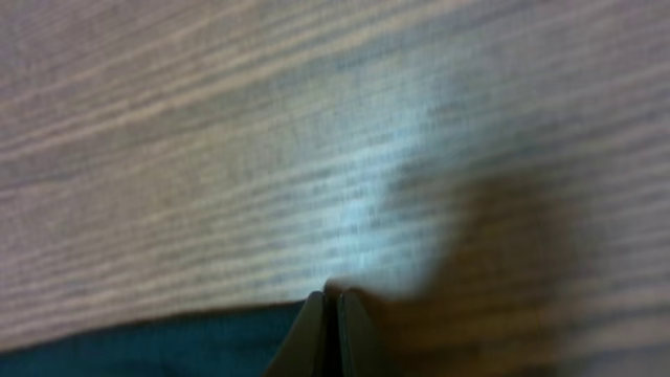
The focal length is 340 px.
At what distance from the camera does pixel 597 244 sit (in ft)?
0.27

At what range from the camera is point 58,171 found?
5.16 inches

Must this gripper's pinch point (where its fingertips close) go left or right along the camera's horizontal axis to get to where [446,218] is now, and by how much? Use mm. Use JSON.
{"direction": "right", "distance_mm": 31}

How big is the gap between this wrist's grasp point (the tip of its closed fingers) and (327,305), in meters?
0.003

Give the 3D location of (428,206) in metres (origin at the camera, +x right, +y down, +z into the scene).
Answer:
(0.027, 0.005, 0.094)

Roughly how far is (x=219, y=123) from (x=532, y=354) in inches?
4.41

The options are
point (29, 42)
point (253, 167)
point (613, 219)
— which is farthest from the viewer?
point (29, 42)

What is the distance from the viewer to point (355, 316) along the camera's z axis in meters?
0.08

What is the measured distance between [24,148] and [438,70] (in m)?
0.16

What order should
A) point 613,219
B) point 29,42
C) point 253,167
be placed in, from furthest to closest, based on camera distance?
point 29,42
point 253,167
point 613,219

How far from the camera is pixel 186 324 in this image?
0.370 feet

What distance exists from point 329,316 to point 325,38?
8.3cm

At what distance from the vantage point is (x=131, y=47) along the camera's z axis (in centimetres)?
12.4

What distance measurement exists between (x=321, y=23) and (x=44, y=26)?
0.12m

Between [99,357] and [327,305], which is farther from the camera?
[99,357]

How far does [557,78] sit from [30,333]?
7.88 inches

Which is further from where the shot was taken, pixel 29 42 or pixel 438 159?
pixel 29 42

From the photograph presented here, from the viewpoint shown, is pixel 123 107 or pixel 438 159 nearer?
pixel 438 159

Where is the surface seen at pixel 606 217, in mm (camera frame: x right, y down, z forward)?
(67, 7, 82)

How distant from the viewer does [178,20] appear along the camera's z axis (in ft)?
0.39

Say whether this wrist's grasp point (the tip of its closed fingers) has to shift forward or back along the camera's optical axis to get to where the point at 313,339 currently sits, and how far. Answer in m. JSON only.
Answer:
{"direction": "back", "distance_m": 0.029}

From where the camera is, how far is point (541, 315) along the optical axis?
0.279 ft

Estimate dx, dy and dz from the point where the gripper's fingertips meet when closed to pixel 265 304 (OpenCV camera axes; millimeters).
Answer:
(-21, 2, 11)

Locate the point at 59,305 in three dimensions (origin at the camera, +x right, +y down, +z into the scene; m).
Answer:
(-0.104, 0.045, 0.128)

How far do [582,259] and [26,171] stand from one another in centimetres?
19.4

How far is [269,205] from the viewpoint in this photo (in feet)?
0.35

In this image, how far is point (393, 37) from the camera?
0.10 meters
